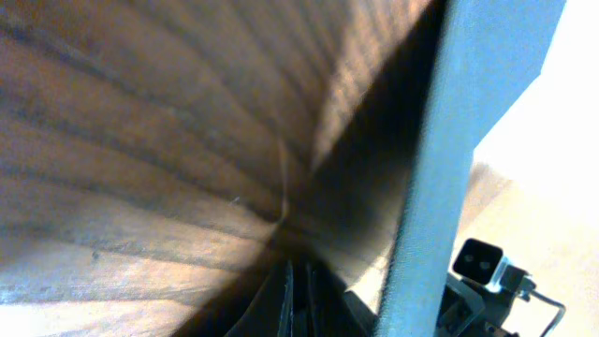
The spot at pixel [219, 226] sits 9.1 cm from the camera.
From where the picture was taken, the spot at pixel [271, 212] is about 10.6 cm away.
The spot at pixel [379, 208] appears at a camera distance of 18.9 cm.
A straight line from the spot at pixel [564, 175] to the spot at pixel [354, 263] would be 70.4 cm long.
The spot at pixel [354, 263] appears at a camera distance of 23.4 cm.
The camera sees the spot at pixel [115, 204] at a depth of 6.3 cm.
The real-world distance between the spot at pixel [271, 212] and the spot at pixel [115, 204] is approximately 5.2 cm.
